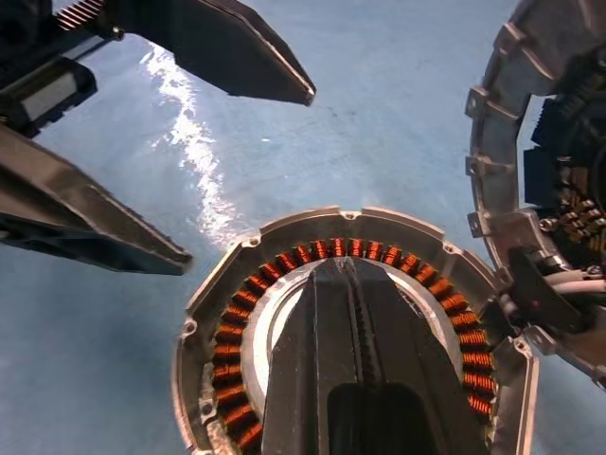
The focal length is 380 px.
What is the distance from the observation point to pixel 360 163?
203mm

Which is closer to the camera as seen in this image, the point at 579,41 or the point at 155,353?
the point at 579,41

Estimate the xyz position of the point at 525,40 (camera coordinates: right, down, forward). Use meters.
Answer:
(0.054, -0.045, 0.089)

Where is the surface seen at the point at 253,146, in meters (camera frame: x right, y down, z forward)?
(-0.027, -0.048, 0.219)

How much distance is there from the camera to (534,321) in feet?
0.32

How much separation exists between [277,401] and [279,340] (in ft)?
0.05

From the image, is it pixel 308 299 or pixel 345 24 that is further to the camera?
pixel 345 24

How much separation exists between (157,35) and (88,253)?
3.01 inches

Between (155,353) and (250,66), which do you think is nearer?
(250,66)

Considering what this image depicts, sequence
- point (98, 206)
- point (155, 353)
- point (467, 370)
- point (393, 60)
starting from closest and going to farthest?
point (98, 206) → point (467, 370) → point (155, 353) → point (393, 60)

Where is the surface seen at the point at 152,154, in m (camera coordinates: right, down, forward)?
(-0.085, -0.043, 0.218)

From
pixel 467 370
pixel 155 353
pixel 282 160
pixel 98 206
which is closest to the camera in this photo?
pixel 98 206

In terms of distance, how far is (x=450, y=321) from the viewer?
0.371 ft

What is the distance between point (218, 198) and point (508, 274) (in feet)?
0.45

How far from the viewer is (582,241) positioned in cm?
8.8

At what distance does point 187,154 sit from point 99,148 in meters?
0.06

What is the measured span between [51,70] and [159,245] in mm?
69

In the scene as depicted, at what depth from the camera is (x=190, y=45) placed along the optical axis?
11.3 cm

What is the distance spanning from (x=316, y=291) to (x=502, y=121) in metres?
0.07

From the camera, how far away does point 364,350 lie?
0.06m

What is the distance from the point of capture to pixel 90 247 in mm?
81

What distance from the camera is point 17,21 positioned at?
0.317 feet

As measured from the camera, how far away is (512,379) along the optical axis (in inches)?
4.02
